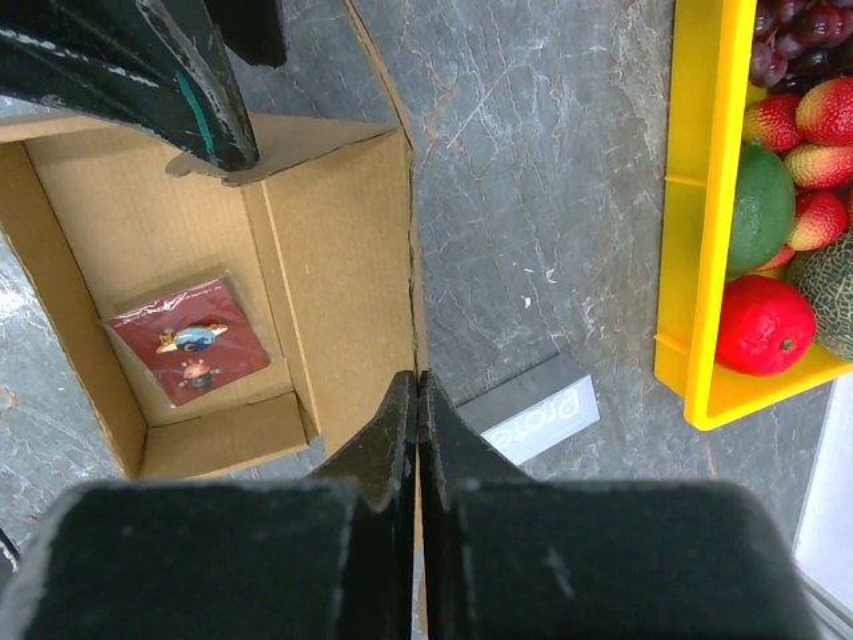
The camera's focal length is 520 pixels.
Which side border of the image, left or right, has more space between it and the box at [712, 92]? Left.
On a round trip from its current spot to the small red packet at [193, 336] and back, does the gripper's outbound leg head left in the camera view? Yes.
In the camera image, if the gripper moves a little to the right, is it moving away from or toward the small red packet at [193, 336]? Away from.
